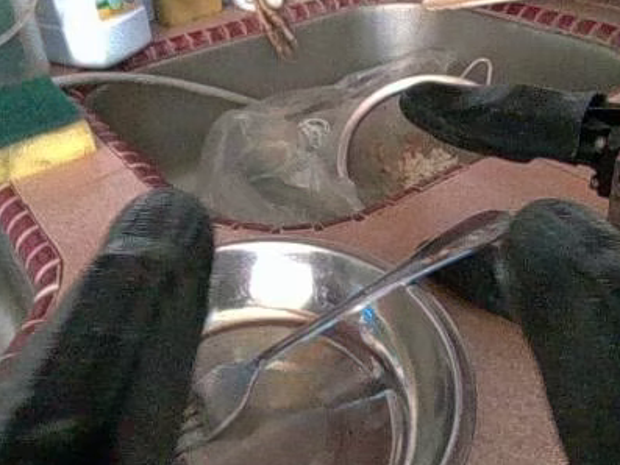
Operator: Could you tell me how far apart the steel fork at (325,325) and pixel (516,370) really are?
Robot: 71 millimetres.
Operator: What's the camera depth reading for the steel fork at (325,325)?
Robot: 233 millimetres.
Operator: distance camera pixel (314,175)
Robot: 553 millimetres.
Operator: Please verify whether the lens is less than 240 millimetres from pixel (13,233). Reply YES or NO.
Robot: NO.
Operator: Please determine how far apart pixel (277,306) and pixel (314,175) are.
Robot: 313 millimetres.
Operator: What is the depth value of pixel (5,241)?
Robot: 356 millimetres.
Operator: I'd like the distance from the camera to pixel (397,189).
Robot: 593 millimetres.
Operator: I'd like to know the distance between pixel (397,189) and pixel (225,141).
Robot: 172 millimetres.
